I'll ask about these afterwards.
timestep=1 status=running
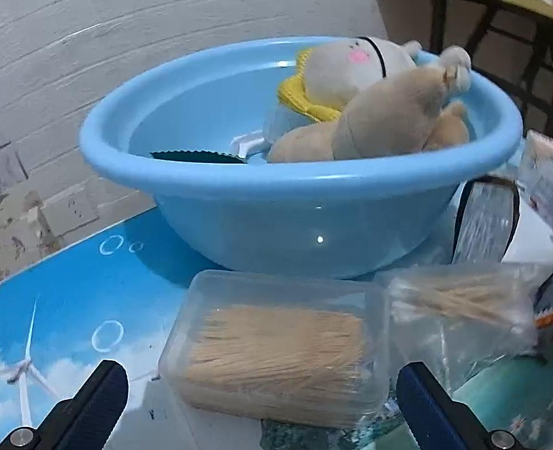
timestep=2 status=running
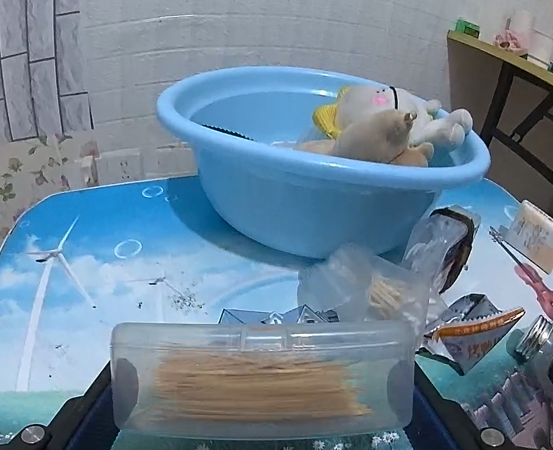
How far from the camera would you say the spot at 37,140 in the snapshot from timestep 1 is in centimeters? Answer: around 55.8 cm
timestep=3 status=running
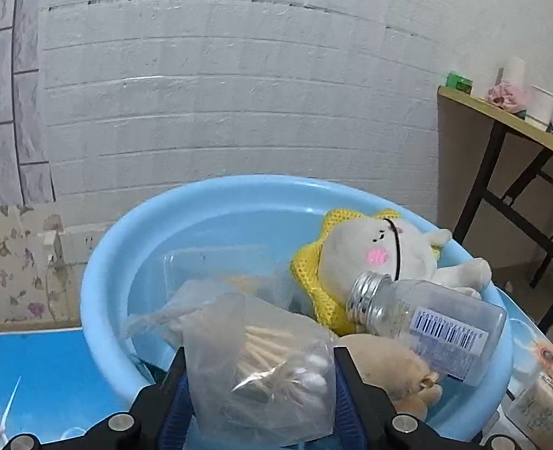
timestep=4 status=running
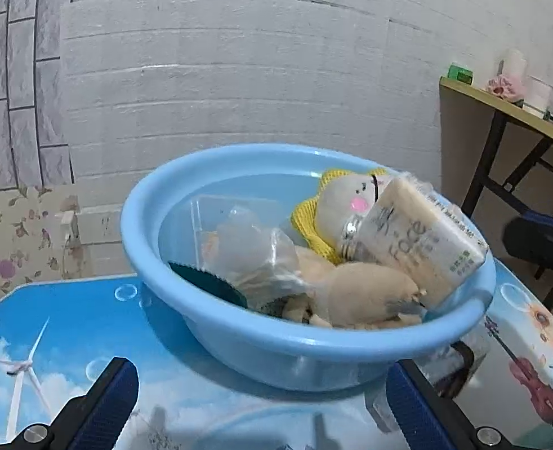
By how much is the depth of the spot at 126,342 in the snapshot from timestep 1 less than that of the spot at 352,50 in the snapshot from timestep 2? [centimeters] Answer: 58.5 cm
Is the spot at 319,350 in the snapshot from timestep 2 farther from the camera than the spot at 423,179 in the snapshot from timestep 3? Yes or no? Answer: no
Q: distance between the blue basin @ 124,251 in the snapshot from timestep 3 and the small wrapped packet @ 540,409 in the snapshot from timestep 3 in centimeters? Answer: around 32.5 cm
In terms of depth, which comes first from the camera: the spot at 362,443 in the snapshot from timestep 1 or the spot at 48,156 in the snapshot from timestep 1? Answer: the spot at 362,443 in the snapshot from timestep 1
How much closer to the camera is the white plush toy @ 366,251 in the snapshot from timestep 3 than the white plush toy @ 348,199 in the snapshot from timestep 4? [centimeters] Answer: 4.2 cm
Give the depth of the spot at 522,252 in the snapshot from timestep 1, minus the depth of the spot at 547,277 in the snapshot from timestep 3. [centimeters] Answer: -125.6 cm
